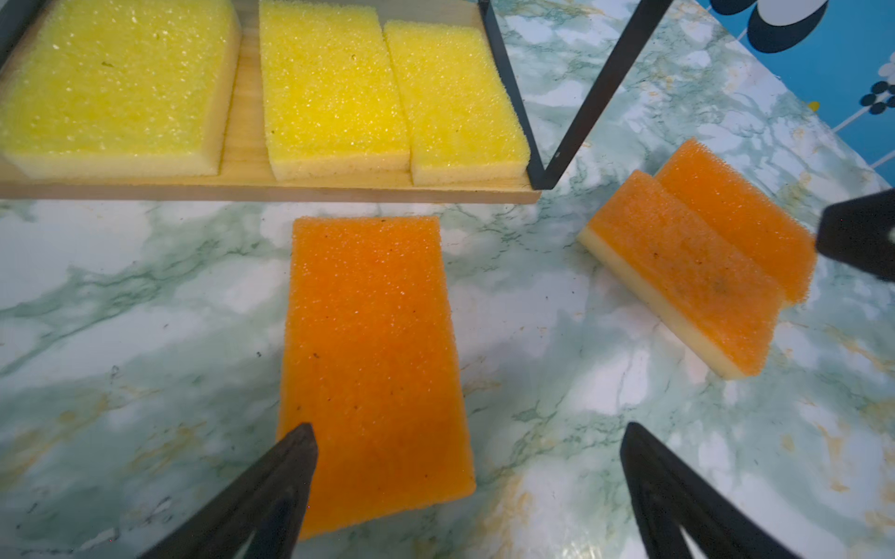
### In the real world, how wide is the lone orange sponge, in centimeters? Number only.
6.8

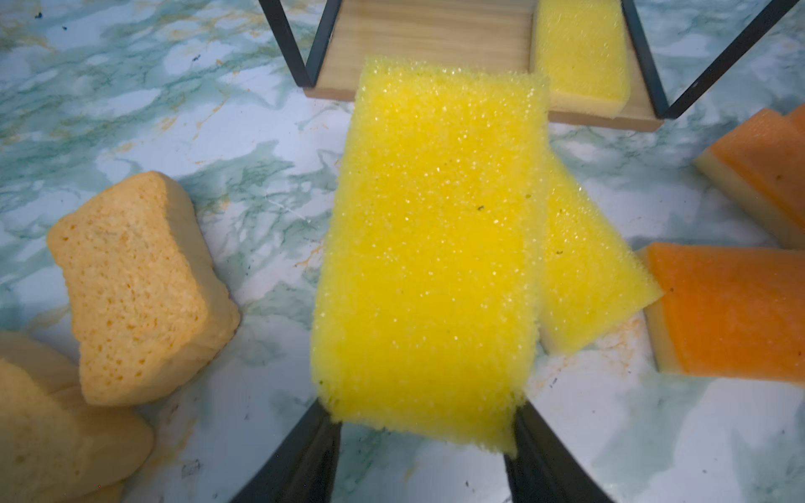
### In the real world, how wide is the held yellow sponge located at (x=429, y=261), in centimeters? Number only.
6.7

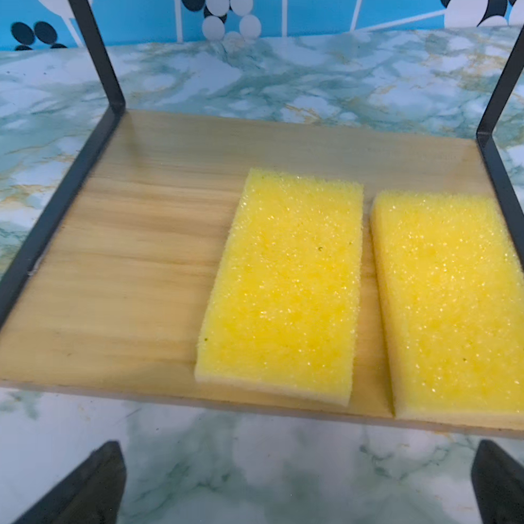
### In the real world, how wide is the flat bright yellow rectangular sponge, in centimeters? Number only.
6.8

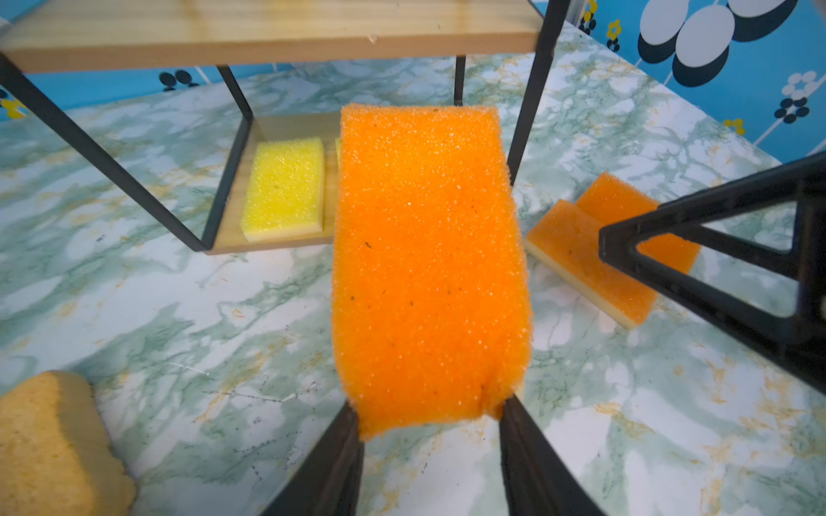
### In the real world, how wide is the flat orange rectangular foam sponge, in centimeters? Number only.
6.7

